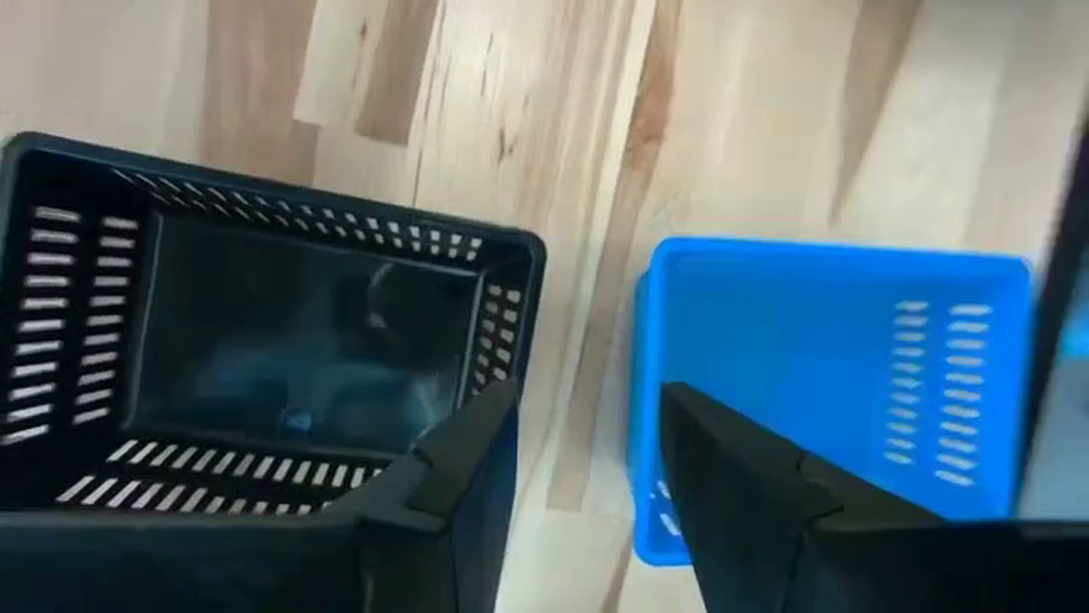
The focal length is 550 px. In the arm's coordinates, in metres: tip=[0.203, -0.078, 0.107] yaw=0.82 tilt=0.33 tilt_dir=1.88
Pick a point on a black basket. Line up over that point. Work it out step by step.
Black basket: pixel (273, 324)
Spot straight below the gripper: (523, 337)
Offset right in the image ≈ -0.101 m
Offset up in the image ≈ 0.008 m
Image right, in the arm's axes = (cos(yaw), sin(yaw)) = (cos(0.82), sin(0.82)) = (0.682, 0.731)
Image up, in the arm's axes = (-sin(yaw), cos(yaw)) = (-0.731, 0.682)
Move = offset right × image right + offset up × image up = -0.101 × (0.682, 0.731) + 0.008 × (-0.731, 0.682) = (-0.075, -0.068) m
New position = tip + move = (0.203, -0.078) + (-0.075, -0.068) = (0.128, -0.146) m
Length of the move = √((-0.075)² + (-0.068)²) = 0.101 m
Lined up to begin with (within 0.02 m)? 0.101 ≥ 0.02, so no
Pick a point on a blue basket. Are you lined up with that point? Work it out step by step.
Blue basket: pixel (836, 375)
Spot straight below the gripper: (523, 337)
Offset right in the image ≈ 0.150 m
Offset up in the image ≈ -0.021 m
Image right, in the arm's axes = (cos(yaw), sin(yaw)) = (cos(0.82), sin(0.82)) = (0.682, 0.731)
Image up, in the arm's axes = (-sin(yaw), cos(yaw)) = (-0.731, 0.682)
Move = offset right × image right + offset up × image up = 0.150 × (0.682, 0.731) + (-0.021) × (-0.731, 0.682) = (0.118, 0.095) m
New position = tip + move = (0.203, -0.078) + (0.118, 0.095) = (0.321, 0.017) m
Length of the move = √(0.118² + 0.095²) = 0.151 m
Lined up (within 0.02 m)? 0.151 ≥ 0.02, so no
